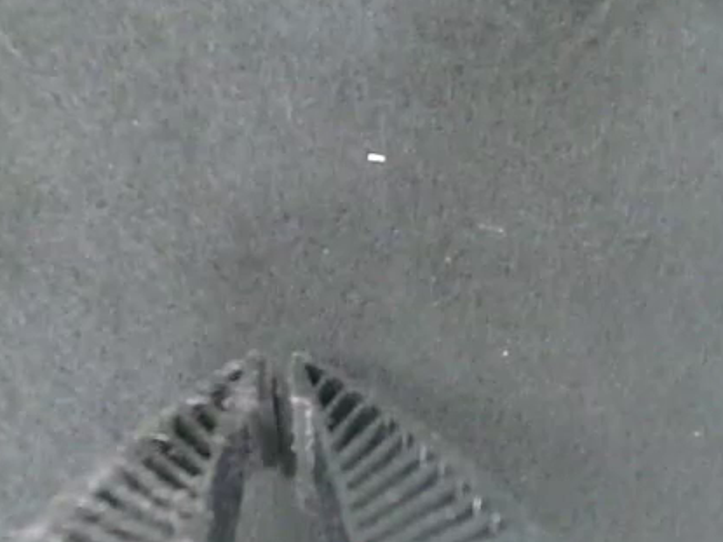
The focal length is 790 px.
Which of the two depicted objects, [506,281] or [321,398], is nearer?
[321,398]

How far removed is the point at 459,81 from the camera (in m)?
0.133

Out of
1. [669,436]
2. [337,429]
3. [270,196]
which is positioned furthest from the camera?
[669,436]

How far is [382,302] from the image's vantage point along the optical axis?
0.440 feet

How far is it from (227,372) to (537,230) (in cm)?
5.9

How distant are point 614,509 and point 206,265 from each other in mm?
87

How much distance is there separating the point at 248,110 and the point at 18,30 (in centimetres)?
3.6

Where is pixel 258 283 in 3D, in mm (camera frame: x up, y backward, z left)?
(-2, -129, 17)

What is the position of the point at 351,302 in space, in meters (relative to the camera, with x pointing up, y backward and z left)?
(-0.005, -0.133, 0.002)

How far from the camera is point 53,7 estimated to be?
118 millimetres

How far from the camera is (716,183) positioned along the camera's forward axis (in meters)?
0.146

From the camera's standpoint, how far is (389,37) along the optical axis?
0.130m

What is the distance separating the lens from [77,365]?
0.405ft

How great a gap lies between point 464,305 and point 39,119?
7.5 centimetres

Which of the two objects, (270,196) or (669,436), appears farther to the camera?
(669,436)

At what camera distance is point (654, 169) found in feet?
0.469

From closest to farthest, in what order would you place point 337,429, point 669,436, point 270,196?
point 337,429 < point 270,196 < point 669,436

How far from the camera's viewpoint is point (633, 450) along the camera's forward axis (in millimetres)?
148

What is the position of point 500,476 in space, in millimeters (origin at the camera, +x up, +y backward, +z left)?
(-37, -143, -25)

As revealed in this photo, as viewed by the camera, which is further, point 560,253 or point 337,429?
point 560,253

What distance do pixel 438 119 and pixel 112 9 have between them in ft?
0.179

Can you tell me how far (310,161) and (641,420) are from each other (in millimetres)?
77

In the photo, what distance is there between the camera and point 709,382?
0.150m
